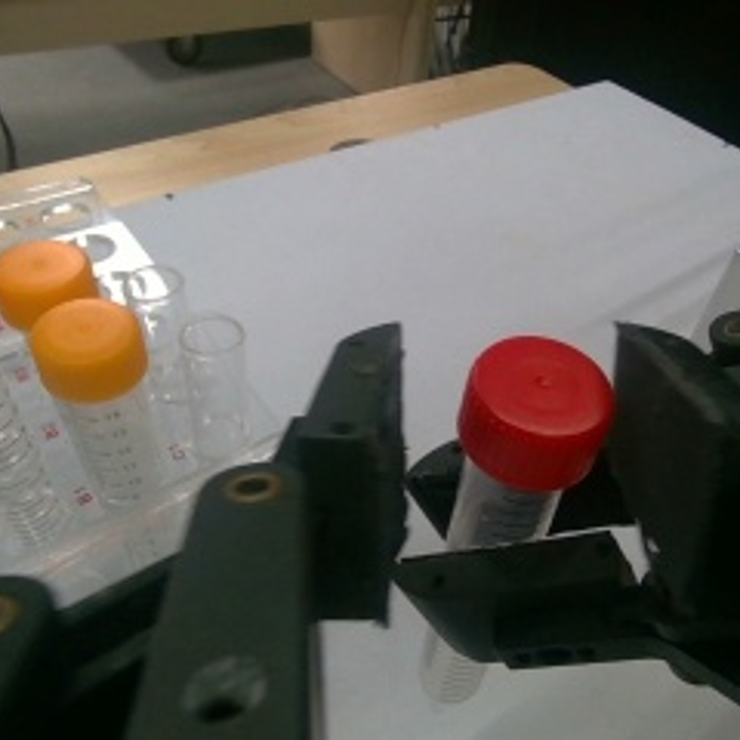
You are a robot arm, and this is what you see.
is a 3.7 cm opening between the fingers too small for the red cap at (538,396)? No.
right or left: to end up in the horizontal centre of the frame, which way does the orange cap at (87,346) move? Right.
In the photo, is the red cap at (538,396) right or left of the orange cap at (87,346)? Right.
